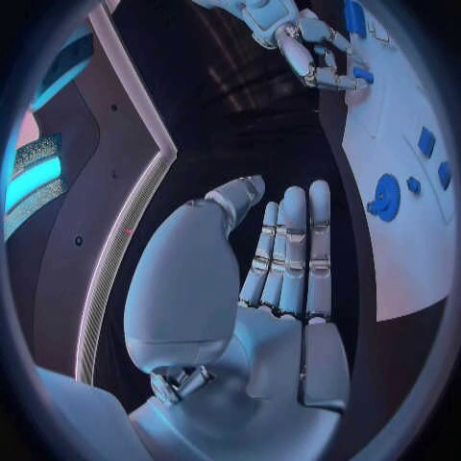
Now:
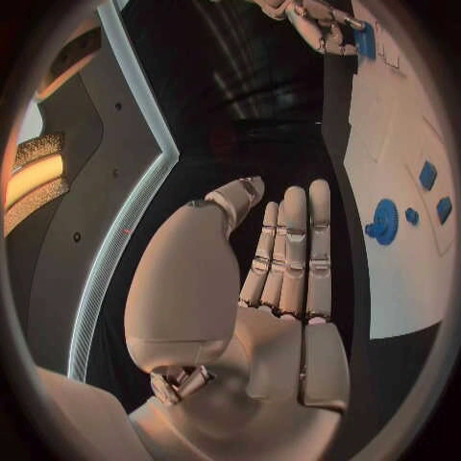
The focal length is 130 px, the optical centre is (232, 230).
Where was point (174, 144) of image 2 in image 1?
[171, 141]
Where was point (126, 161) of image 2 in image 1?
[124, 162]
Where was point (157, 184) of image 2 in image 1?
[157, 183]
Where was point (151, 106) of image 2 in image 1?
[147, 105]
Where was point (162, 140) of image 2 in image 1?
[160, 138]
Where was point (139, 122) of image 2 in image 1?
[136, 122]
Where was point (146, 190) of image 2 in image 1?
[145, 189]
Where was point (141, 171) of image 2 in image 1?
[140, 170]
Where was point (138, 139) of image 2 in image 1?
[136, 139]
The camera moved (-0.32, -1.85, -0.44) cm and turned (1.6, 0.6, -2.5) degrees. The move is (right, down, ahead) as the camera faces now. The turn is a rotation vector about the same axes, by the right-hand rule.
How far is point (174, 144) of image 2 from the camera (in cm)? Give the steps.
Same point in image 1: (171, 141)
Lens distortion: too large to triangulate
Depth ≈ 155.7 cm
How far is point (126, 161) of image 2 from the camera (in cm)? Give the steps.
Same point in image 1: (124, 162)
Lens distortion: too large to triangulate
Depth ≈ 112.2 cm
